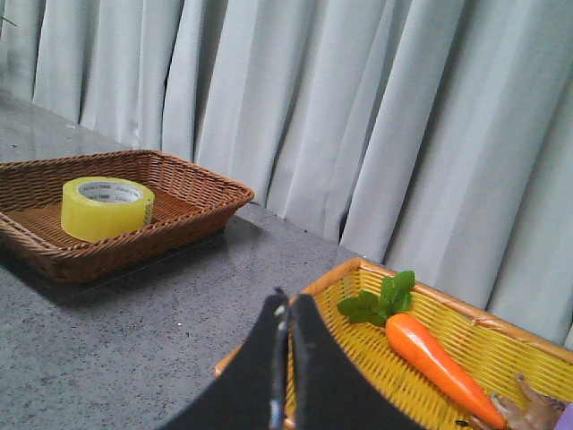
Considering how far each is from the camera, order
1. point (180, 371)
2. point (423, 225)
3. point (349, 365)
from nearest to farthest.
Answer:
1. point (349, 365)
2. point (180, 371)
3. point (423, 225)

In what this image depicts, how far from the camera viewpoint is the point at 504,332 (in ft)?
1.535

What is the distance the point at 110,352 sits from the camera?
402mm

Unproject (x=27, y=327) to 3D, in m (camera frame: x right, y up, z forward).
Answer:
(-0.241, -0.112, 0.406)

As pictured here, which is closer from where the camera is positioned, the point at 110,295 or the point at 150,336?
the point at 150,336

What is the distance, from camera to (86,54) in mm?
993

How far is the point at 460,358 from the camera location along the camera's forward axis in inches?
18.79

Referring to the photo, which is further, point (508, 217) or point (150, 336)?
point (508, 217)

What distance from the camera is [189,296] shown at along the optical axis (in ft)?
1.661

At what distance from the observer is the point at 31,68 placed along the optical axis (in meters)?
1.075

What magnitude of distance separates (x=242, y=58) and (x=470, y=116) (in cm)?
38.3

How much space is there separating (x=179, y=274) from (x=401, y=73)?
407 millimetres

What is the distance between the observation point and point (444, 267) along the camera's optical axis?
2.161ft

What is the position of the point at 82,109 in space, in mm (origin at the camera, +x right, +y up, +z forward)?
(-484, 224, 1033)

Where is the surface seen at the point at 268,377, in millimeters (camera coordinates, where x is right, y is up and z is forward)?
(-4, -29, 75)

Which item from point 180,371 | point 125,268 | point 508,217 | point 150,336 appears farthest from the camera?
point 508,217

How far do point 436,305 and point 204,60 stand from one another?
0.598 meters

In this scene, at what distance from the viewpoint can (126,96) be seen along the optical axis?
3.034 ft

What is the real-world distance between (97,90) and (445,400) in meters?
0.901

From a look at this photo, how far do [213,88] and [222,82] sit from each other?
0.025 metres

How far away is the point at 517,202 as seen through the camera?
1.987 feet

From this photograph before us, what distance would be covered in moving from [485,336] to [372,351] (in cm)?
12.2

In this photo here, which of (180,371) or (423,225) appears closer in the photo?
(180,371)
